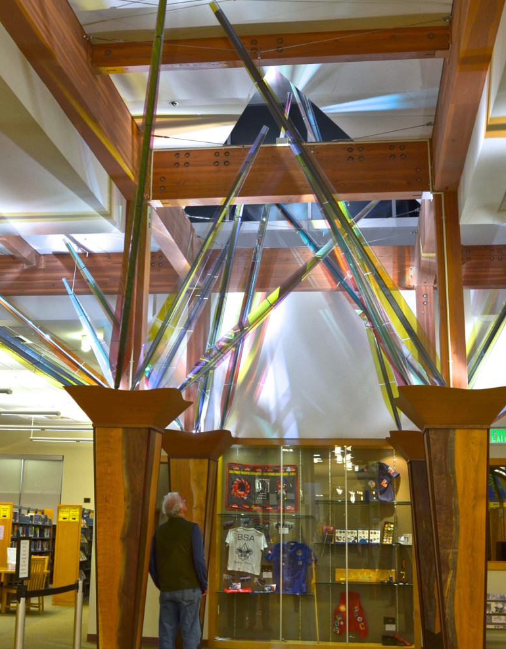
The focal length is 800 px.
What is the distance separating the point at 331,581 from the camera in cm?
881

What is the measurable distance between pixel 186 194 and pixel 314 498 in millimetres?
3817

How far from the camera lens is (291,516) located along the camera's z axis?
9.06 metres

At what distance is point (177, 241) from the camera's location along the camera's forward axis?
7.29 meters

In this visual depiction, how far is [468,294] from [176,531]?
319cm

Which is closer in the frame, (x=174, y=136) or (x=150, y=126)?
(x=150, y=126)

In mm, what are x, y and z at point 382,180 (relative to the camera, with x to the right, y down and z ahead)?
(1175, -1313, 7193)

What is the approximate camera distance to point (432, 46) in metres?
5.61

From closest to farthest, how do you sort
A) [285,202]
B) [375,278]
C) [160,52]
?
[160,52], [375,278], [285,202]

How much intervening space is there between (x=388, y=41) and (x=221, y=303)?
2953 millimetres

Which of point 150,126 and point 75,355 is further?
point 75,355

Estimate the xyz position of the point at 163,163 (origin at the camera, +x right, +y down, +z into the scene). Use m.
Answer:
(-0.85, -1.54, 7.56)

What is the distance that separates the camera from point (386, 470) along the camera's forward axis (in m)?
8.98

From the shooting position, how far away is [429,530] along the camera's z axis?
7759mm

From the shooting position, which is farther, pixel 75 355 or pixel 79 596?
pixel 75 355

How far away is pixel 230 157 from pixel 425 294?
7.35ft

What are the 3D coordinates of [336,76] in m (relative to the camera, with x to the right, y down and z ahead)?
(0.67, -1.99, 6.30)

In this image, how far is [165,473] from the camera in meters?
9.18

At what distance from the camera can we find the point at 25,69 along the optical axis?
5015 mm

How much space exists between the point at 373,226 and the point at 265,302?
1.32 metres

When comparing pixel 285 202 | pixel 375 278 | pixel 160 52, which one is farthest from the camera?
pixel 285 202

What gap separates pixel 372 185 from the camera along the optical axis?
7198 millimetres

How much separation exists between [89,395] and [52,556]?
12.3m
